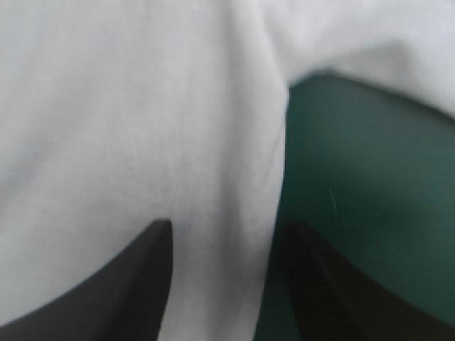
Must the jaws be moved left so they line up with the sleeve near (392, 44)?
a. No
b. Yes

a

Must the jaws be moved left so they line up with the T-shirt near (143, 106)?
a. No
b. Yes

b

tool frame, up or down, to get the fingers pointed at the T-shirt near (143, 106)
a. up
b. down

a

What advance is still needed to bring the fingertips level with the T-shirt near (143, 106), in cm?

1.7cm

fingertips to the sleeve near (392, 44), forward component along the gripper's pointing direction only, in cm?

1.2cm

